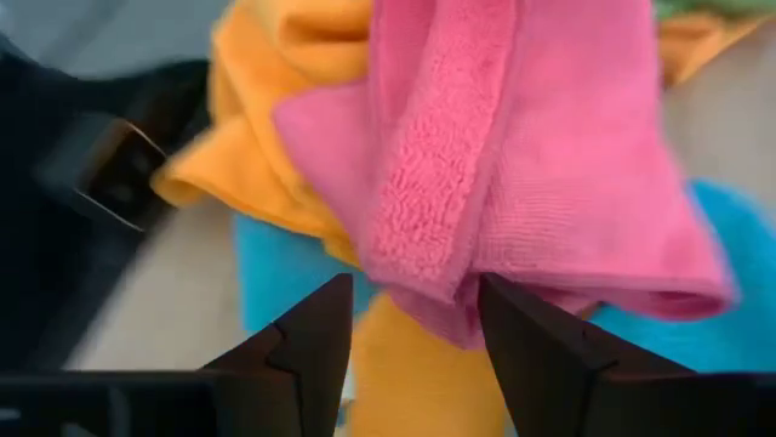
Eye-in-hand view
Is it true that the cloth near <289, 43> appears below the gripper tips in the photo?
No.

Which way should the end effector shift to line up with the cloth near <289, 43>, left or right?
Left, as far as I can tell.

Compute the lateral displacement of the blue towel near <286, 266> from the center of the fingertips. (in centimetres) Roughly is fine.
5 centimetres left.

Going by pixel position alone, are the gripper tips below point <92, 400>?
No.

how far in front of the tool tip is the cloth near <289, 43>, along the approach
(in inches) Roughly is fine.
The cloth near <289, 43>: 5 inches.

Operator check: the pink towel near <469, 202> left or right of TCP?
Right, no doubt.

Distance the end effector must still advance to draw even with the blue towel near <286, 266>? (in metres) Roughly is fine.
Around 0.06 metres to go.

